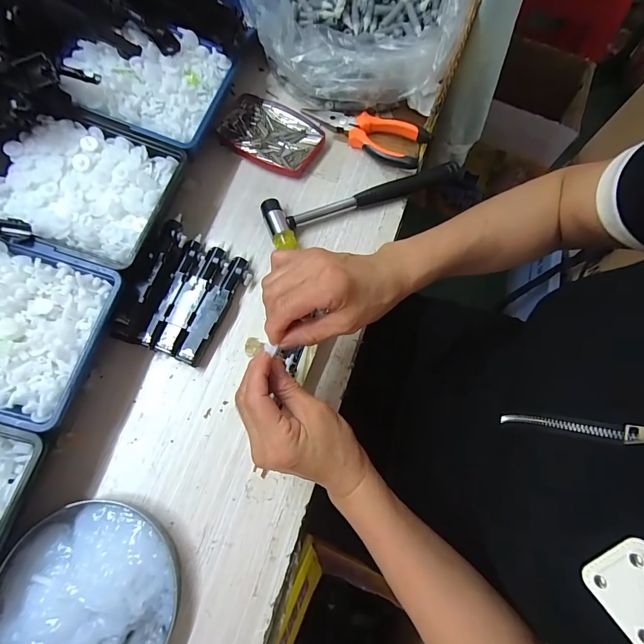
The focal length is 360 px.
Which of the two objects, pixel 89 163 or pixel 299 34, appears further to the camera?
pixel 299 34

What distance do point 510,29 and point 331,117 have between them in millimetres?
222

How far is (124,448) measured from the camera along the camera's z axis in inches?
13.29

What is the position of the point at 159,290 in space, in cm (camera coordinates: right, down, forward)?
(-16.1, -3.1, 36.1)

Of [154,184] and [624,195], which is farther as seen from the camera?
[154,184]

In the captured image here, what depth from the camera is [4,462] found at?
0.974 ft

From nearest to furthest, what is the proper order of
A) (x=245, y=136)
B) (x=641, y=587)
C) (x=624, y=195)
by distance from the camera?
(x=641, y=587)
(x=624, y=195)
(x=245, y=136)

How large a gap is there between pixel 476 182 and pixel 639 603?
3.381 ft

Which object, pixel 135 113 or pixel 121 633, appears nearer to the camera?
pixel 121 633

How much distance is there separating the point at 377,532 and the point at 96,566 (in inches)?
8.68

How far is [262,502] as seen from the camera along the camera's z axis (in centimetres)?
32.4

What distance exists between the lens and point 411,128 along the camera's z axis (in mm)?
423

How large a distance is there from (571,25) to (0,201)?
4.395ft

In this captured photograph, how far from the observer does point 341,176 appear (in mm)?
433

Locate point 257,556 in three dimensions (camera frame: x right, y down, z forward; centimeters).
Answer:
(-5.5, 20.0, 31.0)

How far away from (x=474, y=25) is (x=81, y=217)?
0.462m

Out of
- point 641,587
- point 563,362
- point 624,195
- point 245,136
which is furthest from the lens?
point 245,136

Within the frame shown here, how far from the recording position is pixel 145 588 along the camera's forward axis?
288 millimetres

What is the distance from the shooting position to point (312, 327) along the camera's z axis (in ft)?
0.867

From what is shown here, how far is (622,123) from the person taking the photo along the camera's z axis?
716mm

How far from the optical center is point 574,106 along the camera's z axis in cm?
86.1

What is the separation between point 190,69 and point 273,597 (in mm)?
530

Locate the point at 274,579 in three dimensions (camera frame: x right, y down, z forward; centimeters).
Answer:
(-4.0, 21.7, 30.5)
